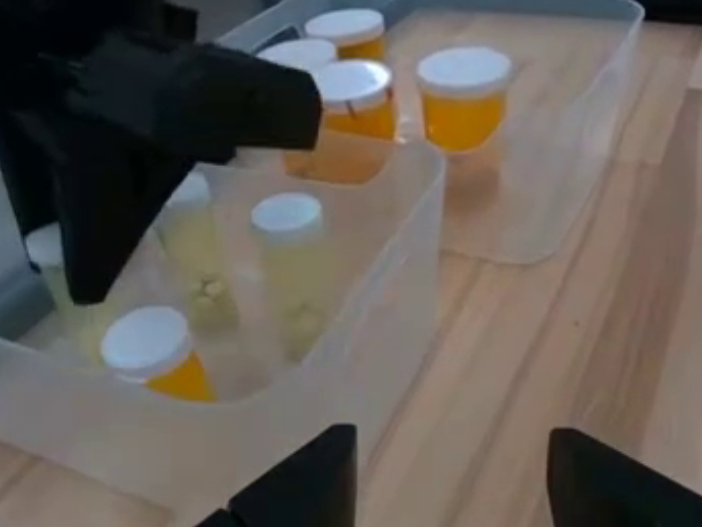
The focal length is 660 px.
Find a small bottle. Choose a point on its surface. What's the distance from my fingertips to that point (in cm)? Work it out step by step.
Where the fingertips would meet: pixel (465, 466), depth ≈ 11.0 cm
Small bottle: pixel (298, 274), depth ≈ 25.2 cm
Forward = object depth - fingertip depth = 25.2 - 11.0 = 14.2 cm
Right of the fingertips ≈ -5.0 cm
Down from the fingertips ≈ -4.8 cm
Total distance = √(forward² + right² + down²) = √(14.2² + (-5.0)² + (-4.8)²) = 15.8 cm
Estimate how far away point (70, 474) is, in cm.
24.7
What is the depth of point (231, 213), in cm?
28.7
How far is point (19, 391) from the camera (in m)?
0.205
